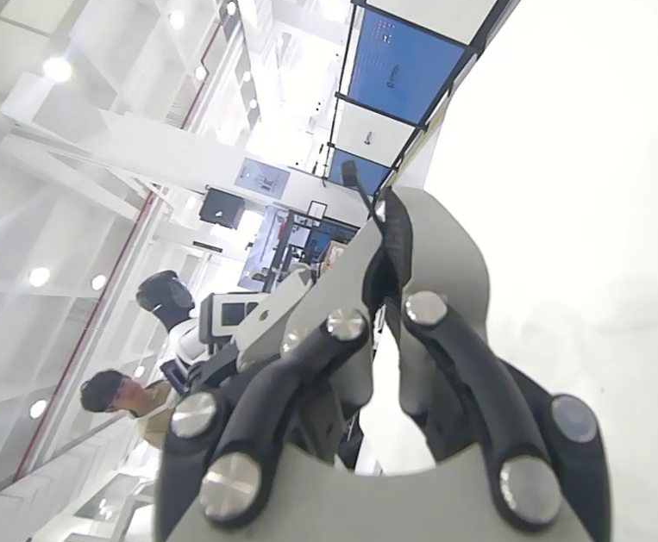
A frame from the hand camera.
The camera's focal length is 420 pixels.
**Question:** Looking at this photo, would you say the spot at pixel column 512, row 105 is nearer to the camera than the spot at pixel column 598, row 140?
(A) Yes (B) No
**Answer:** (B) No

**Question:** The spot at pixel column 133, row 194 vs the spot at pixel column 18, row 9: is the first one nearer the camera?
(A) No (B) Yes
**Answer:** (A) No

**Question:** How far is the spot at pixel column 99, row 276 from where the picture was taken?
(A) 191 cm (B) 448 cm (C) 685 cm (D) 293 cm
**Answer:** (C) 685 cm

**Question:** Checking: how far is the spot at pixel column 630, row 320 from my camera right now?
(A) 5 cm (B) 8 cm (C) 2 cm (D) 16 cm
**Answer:** (D) 16 cm

**Question:** What's the camera depth reading for the spot at pixel column 114, row 311?
(A) 1187 cm (B) 3585 cm (C) 2063 cm (D) 683 cm
**Answer:** (D) 683 cm

**Question:** what is distance between the spot at pixel column 512, row 105 and the spot at pixel column 99, row 276
(A) 389 cm (B) 747 cm
**Answer:** (B) 747 cm

